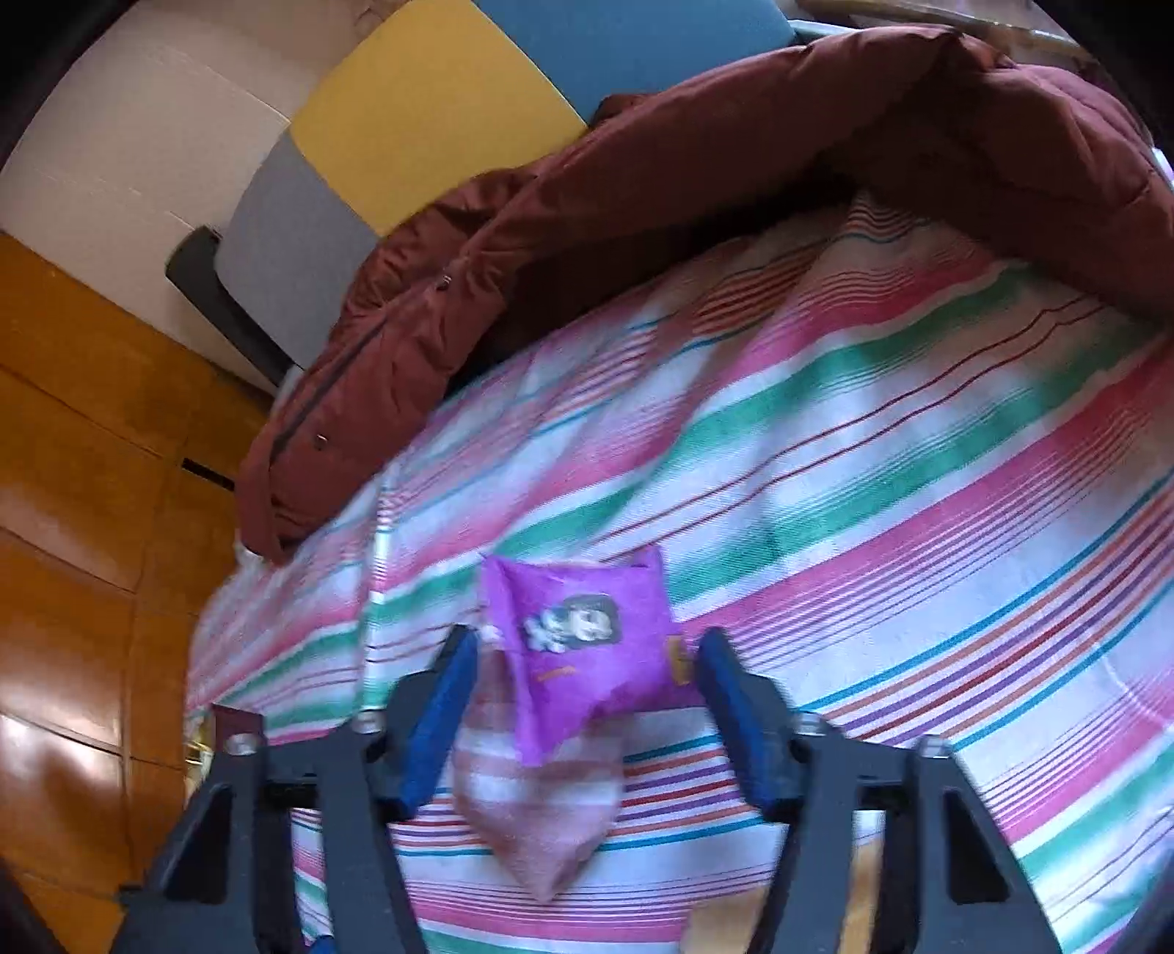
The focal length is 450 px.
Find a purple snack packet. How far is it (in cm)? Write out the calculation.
Location: (593, 643)
Edges: (508, 662), (677, 624)
Size in the image = √((677 − 508)² + (662 − 624)²) = 173 px
Actual size ≈ 4.4 cm
Distance from the camera = focal length × actual size / size in the image = 450 × 4.4 / 173 = 11.4 cm
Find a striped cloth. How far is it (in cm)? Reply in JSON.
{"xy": [894, 455], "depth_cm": 11.8}
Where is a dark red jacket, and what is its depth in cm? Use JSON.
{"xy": [515, 230], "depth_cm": 18.0}
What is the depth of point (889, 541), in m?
0.112
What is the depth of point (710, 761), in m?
0.118
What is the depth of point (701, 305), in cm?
18.1
